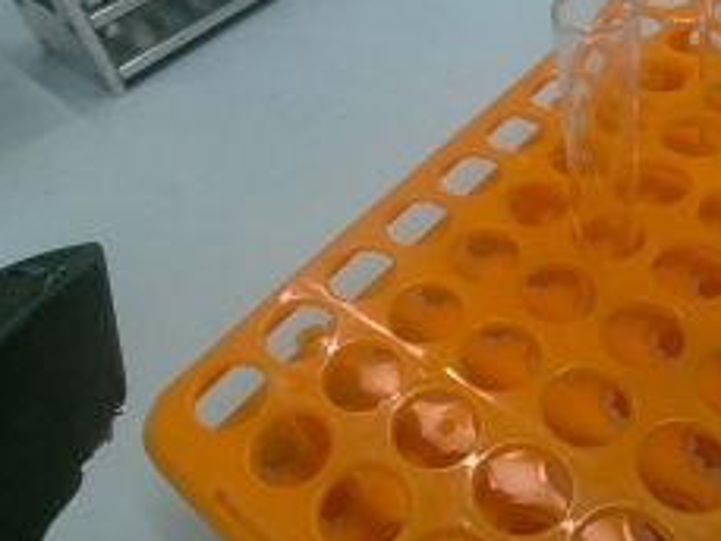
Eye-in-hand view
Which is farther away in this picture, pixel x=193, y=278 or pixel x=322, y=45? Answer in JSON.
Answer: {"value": "pixel x=322, y=45"}
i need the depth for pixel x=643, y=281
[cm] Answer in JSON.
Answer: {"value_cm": 15.7}
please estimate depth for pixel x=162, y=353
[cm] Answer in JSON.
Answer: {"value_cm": 24.3}
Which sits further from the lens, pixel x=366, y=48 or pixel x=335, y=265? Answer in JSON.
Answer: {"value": "pixel x=366, y=48"}
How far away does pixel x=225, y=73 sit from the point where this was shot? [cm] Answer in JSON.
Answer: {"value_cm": 36.5}
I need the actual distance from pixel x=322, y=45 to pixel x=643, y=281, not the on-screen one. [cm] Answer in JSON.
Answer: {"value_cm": 25.3}
